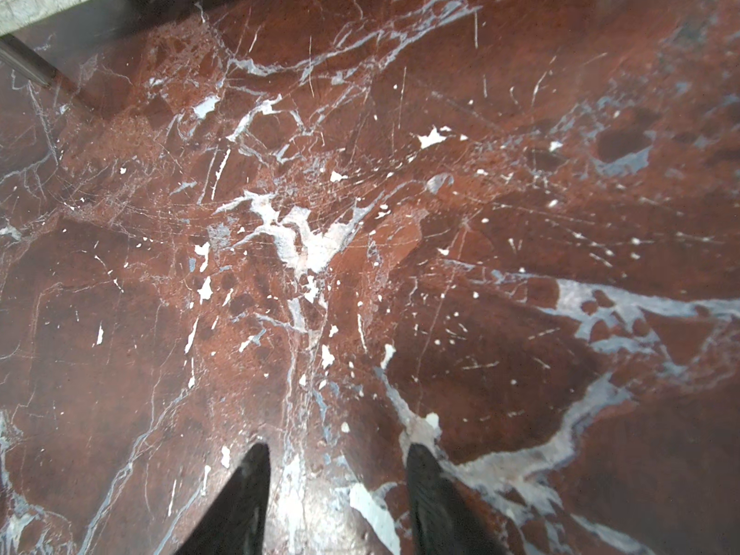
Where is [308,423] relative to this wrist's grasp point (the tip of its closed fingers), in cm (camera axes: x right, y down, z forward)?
(-1.6, 1.1, 4.5)

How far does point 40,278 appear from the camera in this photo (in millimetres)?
208

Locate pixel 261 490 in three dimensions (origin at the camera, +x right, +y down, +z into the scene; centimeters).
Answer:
(-3.0, 5.4, 8.1)

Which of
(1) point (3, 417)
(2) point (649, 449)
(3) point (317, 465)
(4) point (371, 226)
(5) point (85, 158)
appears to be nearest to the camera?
(2) point (649, 449)

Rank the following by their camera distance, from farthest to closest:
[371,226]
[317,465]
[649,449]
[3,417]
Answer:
[3,417] → [371,226] → [317,465] → [649,449]

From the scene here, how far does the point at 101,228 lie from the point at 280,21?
184 millimetres

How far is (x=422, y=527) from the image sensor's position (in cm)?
8.2

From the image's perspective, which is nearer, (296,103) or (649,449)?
(649,449)

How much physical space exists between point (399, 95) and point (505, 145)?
2.37 inches

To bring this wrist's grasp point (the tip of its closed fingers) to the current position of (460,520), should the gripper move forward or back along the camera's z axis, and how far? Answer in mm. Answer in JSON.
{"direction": "back", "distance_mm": 26}

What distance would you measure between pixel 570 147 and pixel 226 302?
0.17m

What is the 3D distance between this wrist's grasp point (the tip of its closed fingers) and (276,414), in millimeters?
60

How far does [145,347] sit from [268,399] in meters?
0.09

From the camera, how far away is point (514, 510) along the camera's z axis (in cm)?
11.6

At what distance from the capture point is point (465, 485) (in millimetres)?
121

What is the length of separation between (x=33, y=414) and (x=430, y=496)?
0.844 ft

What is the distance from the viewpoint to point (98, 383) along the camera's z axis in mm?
172

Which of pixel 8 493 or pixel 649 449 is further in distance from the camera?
pixel 8 493

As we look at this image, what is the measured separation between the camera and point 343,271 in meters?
0.15

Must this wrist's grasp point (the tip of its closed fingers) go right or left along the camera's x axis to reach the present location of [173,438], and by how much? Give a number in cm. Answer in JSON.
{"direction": "left", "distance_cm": 9.0}

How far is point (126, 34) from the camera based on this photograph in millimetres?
252

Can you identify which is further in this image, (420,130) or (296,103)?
(296,103)

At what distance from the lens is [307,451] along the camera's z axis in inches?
5.35

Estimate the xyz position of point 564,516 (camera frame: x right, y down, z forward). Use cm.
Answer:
(6.4, 7.5, 11.3)

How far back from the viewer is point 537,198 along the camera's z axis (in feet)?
0.46

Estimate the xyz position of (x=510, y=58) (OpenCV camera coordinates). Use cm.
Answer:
(6.5, -9.7, 15.9)

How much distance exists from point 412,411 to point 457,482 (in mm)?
27
